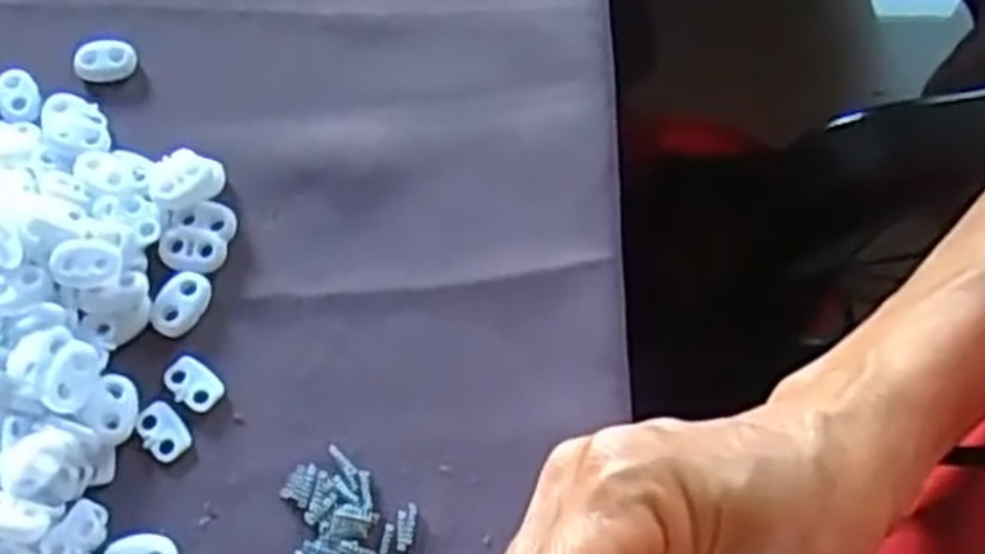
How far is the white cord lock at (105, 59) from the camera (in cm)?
37.9
